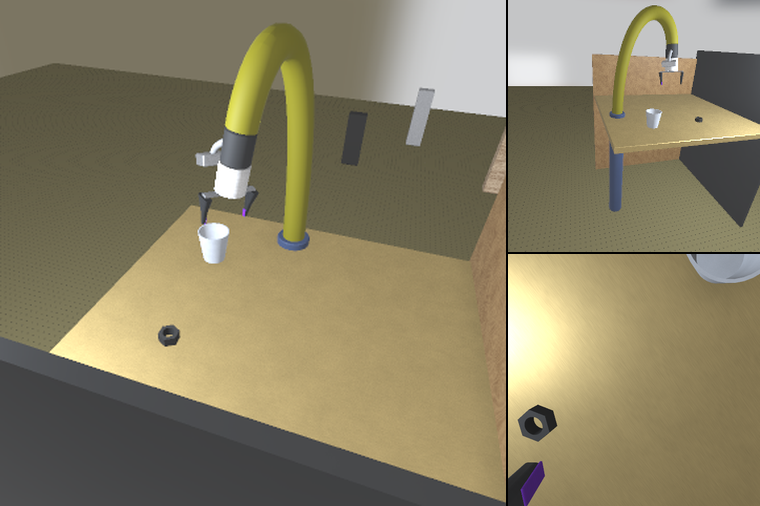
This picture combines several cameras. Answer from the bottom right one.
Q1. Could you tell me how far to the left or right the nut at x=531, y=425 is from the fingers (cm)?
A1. 16.2 to the left

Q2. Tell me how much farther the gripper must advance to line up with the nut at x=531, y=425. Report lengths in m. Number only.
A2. 0.204

